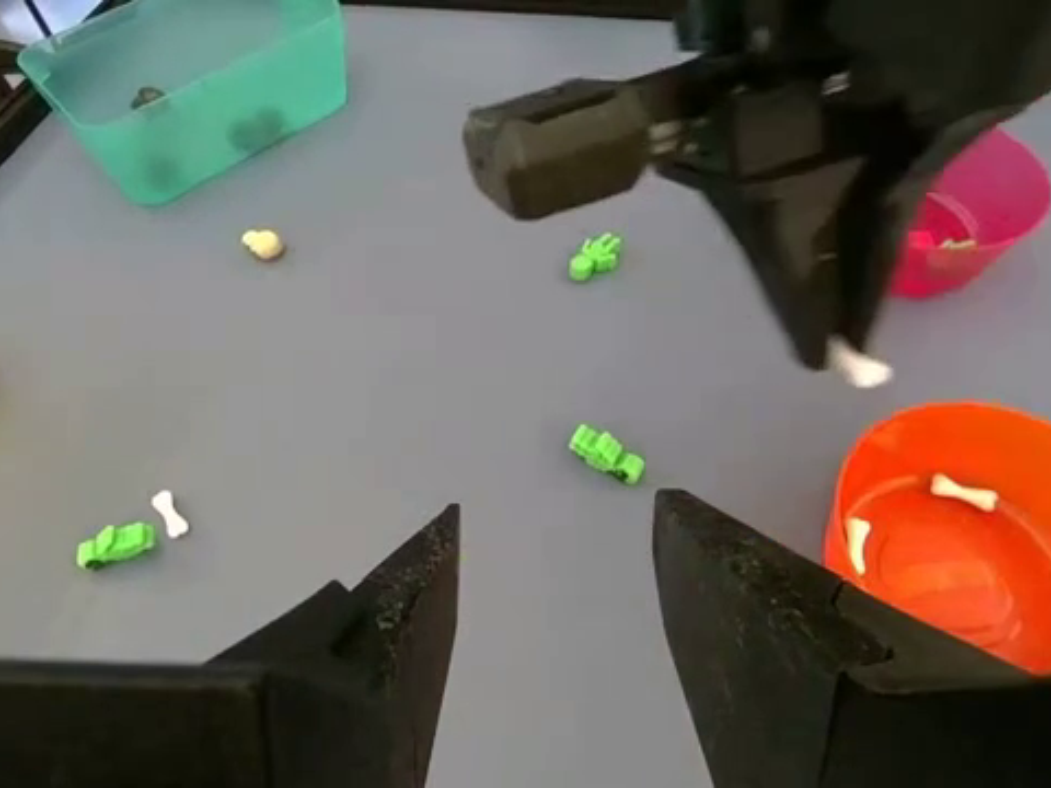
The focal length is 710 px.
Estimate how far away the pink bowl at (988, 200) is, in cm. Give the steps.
True size ~ 10.0 cm
Edge pixels: (895, 293), (1033, 155)
Size in the image = sqrt((1033 - 895)**2 + (293 - 155)**2) = 195 px
Depth = focal length * true size / size in the image = 710 * 10.0 / 195 = 36.4 cm
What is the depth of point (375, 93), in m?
0.516
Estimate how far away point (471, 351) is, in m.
0.376
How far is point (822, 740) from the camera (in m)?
0.061
